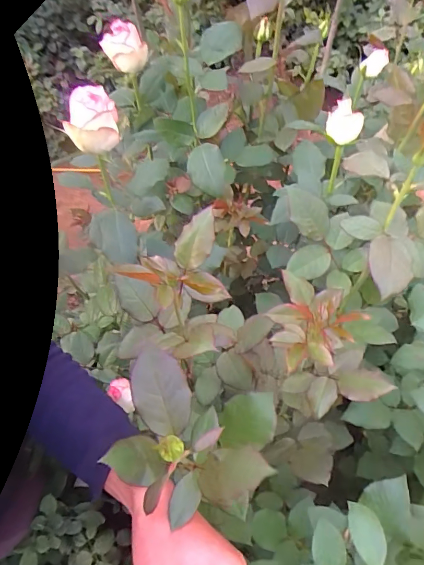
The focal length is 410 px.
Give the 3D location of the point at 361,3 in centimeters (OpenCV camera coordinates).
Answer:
(67.8, -126.7, 185.4)

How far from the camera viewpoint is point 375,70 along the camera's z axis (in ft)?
2.429

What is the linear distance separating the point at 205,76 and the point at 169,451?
516mm

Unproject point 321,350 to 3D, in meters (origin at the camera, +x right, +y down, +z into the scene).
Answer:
(0.088, 0.055, 0.327)

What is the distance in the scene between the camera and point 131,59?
1.835 feet

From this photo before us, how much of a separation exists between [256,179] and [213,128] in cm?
21.2

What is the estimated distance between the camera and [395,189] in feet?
1.175

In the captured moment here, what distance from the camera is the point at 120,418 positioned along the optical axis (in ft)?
1.273

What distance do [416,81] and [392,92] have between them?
3.4cm

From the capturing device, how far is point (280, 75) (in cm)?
63.7

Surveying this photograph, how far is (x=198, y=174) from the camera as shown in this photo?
552 mm

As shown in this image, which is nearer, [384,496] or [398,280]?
[398,280]

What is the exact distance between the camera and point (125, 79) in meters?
0.589

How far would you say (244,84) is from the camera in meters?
0.610

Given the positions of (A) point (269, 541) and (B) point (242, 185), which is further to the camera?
(B) point (242, 185)

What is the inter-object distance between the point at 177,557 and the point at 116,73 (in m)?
0.589

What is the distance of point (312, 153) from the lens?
0.588 m

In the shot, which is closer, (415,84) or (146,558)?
(146,558)

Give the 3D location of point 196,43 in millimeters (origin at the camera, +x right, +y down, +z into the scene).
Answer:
(-21, -318, 543)

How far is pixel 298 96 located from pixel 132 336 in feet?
1.543

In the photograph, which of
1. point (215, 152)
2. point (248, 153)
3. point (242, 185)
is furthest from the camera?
point (242, 185)

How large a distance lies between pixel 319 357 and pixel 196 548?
0.165 meters

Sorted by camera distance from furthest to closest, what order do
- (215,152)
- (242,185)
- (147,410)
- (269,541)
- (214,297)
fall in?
(242,185), (215,152), (269,541), (214,297), (147,410)
